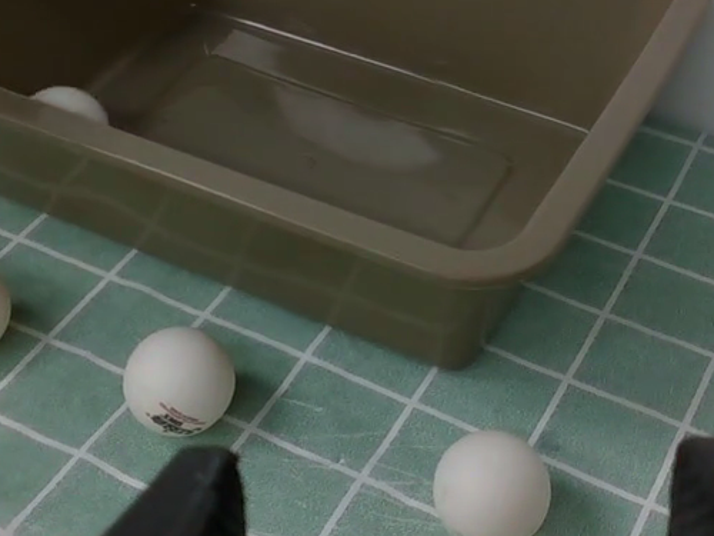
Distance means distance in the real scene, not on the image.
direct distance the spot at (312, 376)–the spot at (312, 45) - 22cm
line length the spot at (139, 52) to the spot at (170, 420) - 25cm
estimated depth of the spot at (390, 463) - 48cm
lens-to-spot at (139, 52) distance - 66cm
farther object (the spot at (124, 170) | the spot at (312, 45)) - the spot at (312, 45)
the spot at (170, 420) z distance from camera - 48cm
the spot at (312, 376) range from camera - 51cm
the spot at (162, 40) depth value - 66cm
